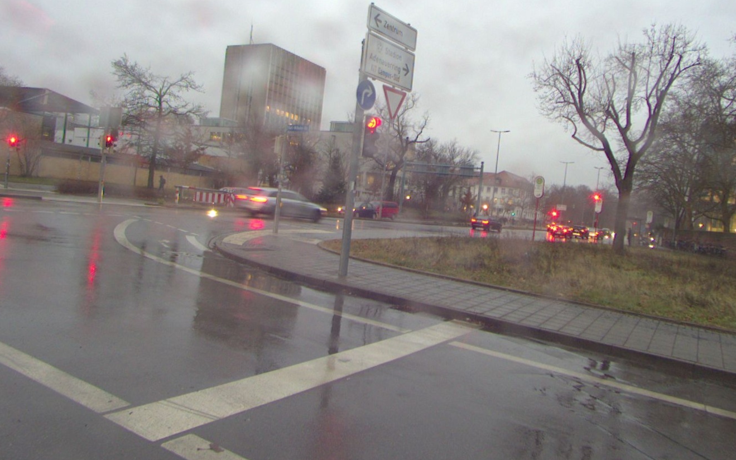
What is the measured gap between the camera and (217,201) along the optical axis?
31251 mm

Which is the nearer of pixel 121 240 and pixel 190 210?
pixel 121 240

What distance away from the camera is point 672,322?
9835 mm

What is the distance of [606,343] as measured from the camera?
7836 mm

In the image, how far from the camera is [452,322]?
847cm

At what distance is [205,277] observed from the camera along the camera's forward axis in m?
9.70

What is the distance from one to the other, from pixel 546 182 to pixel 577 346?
24.1 meters

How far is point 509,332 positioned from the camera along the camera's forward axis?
27.4ft

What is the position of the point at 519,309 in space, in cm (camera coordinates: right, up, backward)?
(262, -132, -959)

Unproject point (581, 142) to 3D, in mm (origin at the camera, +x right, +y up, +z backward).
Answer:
(10427, 4135, -26883)

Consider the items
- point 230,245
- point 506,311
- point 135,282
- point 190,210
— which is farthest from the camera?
point 190,210

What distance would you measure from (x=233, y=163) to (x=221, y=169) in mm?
3538

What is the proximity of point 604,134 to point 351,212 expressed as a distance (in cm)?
2414

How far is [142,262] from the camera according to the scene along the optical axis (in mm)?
10455

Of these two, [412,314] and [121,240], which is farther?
[121,240]

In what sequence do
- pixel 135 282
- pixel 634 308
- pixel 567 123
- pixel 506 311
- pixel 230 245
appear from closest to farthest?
pixel 135 282, pixel 506 311, pixel 634 308, pixel 230 245, pixel 567 123

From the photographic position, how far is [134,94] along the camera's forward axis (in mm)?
51304

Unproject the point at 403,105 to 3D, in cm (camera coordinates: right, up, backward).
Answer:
(74, 255, -1163)

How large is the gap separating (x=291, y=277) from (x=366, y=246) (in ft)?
18.5

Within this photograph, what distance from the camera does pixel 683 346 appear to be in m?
8.11

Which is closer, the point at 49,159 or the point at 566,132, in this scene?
the point at 566,132

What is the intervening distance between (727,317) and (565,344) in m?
4.57

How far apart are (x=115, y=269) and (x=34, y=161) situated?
52.7 m
